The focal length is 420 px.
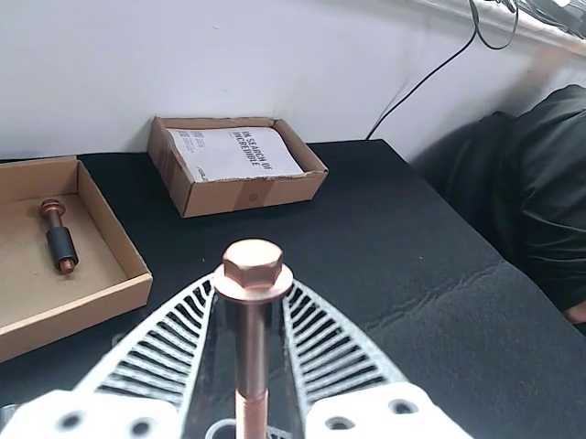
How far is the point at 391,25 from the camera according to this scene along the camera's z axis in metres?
0.545

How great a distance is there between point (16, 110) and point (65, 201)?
0.092 meters

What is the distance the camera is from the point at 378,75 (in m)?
0.604

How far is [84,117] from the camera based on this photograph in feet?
1.348

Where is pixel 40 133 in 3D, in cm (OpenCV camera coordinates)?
(-23.1, -7.7, 39.4)

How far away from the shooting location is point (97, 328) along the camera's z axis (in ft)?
1.004

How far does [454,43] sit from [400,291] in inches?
16.18

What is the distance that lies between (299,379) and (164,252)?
0.314 meters

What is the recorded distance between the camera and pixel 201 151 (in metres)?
0.445

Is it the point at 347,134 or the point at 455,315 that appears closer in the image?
the point at 455,315

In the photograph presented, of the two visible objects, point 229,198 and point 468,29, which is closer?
point 229,198

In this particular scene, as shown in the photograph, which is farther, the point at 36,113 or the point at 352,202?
the point at 352,202

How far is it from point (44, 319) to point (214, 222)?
20.1 cm

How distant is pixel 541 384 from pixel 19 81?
597mm

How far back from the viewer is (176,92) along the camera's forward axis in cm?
44.7

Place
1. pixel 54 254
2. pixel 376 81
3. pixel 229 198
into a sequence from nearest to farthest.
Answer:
pixel 54 254
pixel 229 198
pixel 376 81

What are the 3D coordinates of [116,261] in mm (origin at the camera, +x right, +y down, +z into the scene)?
(-134, 37, 333)

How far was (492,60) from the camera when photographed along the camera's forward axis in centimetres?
72.7

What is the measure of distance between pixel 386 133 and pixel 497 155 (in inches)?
11.12

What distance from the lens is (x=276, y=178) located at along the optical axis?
0.458 meters

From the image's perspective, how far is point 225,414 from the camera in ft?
1.018

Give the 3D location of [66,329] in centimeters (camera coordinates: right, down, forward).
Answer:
(-14.9, 7.8, 28.4)

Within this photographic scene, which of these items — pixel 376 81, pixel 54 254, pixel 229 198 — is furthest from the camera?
pixel 376 81
